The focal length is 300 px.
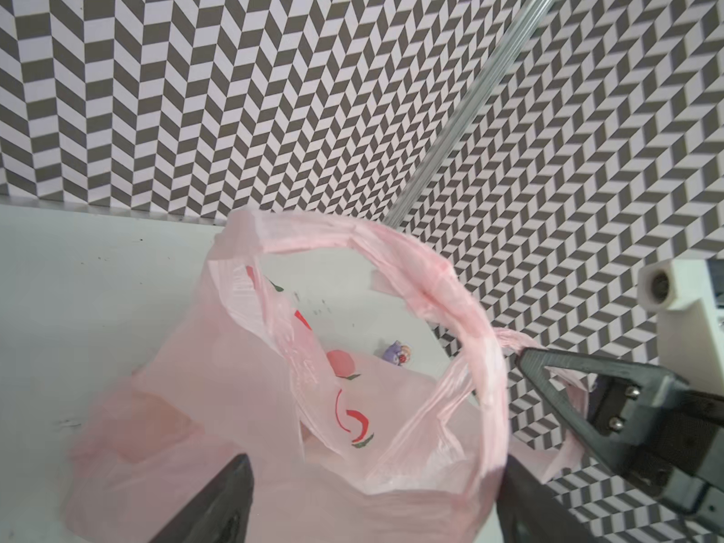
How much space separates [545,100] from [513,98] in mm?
58

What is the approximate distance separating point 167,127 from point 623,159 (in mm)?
686

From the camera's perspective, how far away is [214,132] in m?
0.468

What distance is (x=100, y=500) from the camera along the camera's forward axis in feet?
0.808

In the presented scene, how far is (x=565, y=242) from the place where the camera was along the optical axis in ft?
1.813

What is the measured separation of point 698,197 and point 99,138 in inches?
32.08

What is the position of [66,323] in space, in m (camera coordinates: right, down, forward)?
(-0.321, 0.055, 0.330)

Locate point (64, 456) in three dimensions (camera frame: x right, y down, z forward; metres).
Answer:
(-0.264, 0.154, 0.261)

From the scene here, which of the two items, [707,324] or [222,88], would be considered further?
[222,88]

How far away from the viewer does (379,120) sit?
599 mm

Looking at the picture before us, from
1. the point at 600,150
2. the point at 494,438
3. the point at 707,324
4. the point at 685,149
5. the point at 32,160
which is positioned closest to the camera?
the point at 494,438

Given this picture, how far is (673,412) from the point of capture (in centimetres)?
16.6

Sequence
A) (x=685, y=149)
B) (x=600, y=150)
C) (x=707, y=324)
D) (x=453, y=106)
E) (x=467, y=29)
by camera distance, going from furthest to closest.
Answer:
(x=453, y=106) → (x=467, y=29) → (x=600, y=150) → (x=685, y=149) → (x=707, y=324)

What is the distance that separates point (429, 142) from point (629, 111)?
0.339 m

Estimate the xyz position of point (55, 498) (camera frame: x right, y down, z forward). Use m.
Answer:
(-0.255, 0.176, 0.241)

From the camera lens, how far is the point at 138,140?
1.392ft

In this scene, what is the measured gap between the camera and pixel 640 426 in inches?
6.67

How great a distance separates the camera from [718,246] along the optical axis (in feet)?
1.385

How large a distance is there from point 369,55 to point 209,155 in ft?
0.954

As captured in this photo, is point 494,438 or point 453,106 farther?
point 453,106

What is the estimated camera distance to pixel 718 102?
0.427 meters

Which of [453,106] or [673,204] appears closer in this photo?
[673,204]

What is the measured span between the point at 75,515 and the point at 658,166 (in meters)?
0.799
